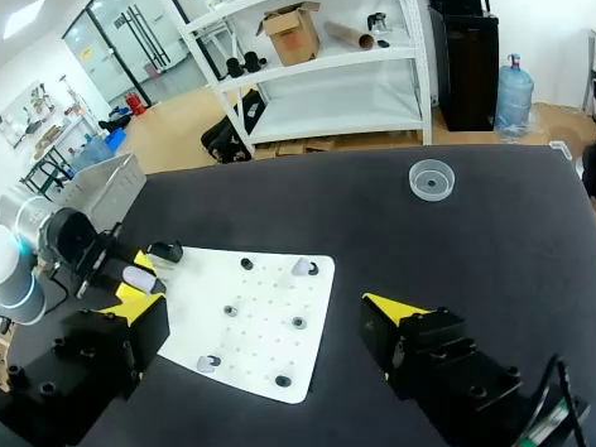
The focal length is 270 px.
[request] Farther one, the point at (221,274) or the point at (144,135)?
[reply] the point at (144,135)
[request] In the actual world, the point at (255,155) is how far from the point at (121,68)? Measure in millimetres. A rough figure will do. Spell it out.
[reply] three thousand three hundred fifty-five millimetres
[request] Could you check which is nearer to the camera, the point at (195,413) or the point at (150,186)?
[reply] the point at (195,413)
[request] 3000 millimetres — is the point at (255,155) closer than that to the camera?
[reply] yes
[request] Taking depth into account, what's the distance between the point at (150,186) and the point at (144,135)? Measure in millimetres. A rough figure will do. Spell it out.
[reply] three thousand fourteen millimetres
[request] What depth would a depth sensor at the camera report for the point at (121,68)? Measure in millimetres. A rough figure will do. Spell it out.
[reply] two thousand nine hundred fifty-nine millimetres
[request] Estimate the camera's range to the point at (268,274). Measure in millimetres. A rough figure will do. Spell it out.
[reply] three hundred one millimetres
